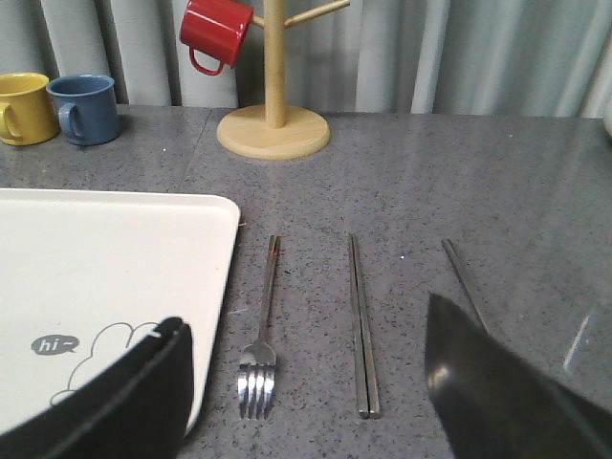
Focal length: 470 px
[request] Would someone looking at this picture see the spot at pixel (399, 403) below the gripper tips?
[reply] Yes
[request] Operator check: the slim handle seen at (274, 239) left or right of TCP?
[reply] Left
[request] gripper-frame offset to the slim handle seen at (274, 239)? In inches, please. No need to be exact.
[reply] 1 in left, 4 in down, 12 in forward
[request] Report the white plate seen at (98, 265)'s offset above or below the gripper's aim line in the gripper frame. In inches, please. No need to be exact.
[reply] 4 in down
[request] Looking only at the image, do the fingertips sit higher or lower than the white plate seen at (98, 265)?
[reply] Lower
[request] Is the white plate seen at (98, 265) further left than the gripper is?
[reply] Yes
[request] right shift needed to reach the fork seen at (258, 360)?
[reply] No
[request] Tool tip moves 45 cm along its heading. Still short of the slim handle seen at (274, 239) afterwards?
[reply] No
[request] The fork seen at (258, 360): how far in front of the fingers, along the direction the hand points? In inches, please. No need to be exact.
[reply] 6 in
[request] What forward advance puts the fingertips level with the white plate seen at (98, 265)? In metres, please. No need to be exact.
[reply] 0.26 m
